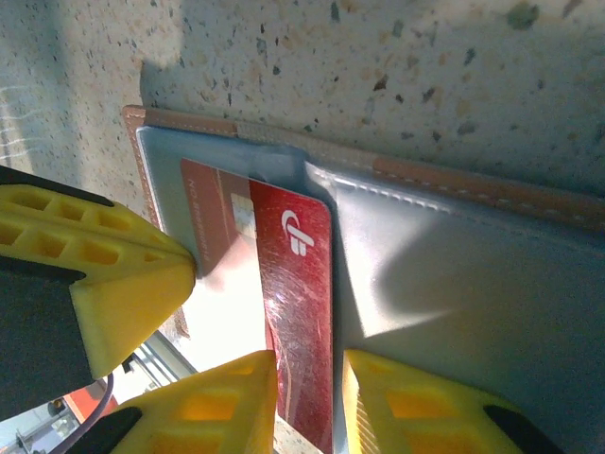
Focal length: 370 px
**distance from fingertips to the red credit card located at (302, 284), in cm?**
2.2 cm

